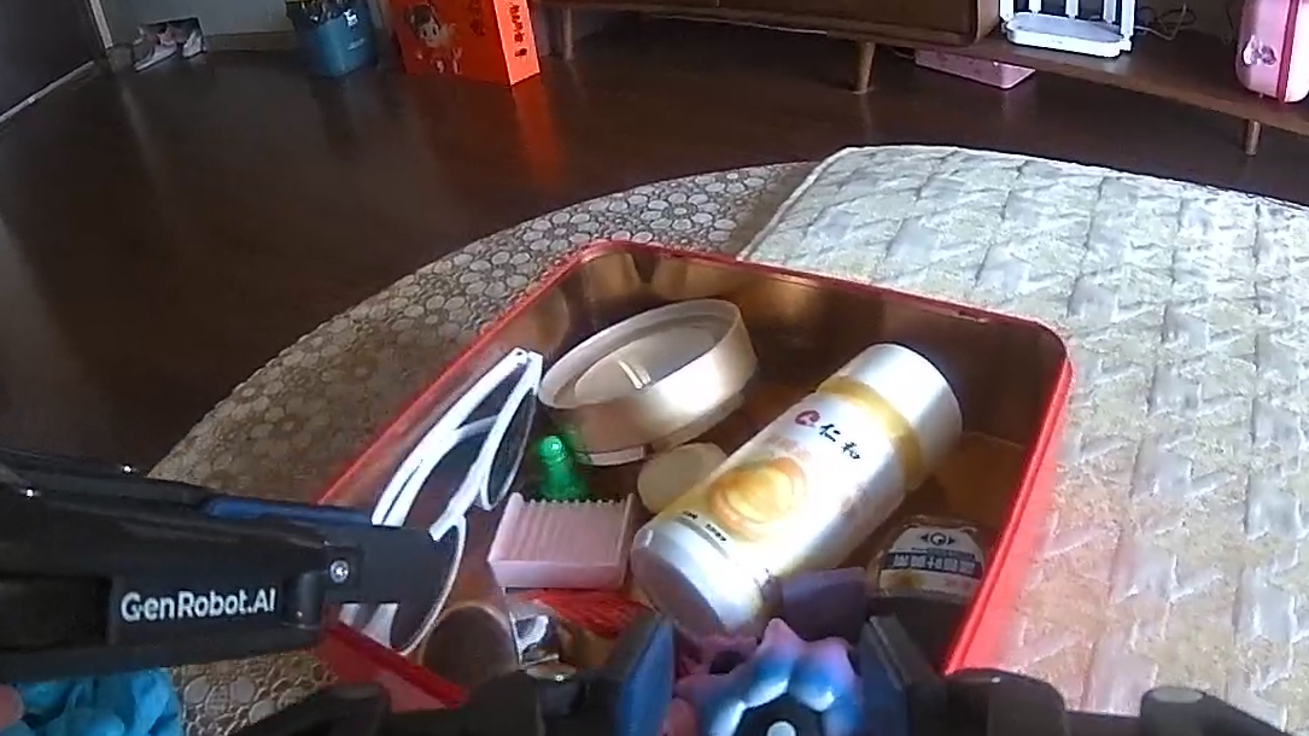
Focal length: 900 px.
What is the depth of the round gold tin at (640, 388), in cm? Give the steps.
True size: about 6.8 cm
Edge pixels: (561, 428), (748, 335)
Apparent size = sqrt((748 - 561)^2 + (428 - 335)^2) = 209 px
Distance from the camera = focal length * true size / apparent size = 900 * 6.8 / 209 = 29.3 cm
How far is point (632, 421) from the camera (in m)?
0.278
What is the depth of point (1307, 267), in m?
0.383
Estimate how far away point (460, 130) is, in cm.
185.7
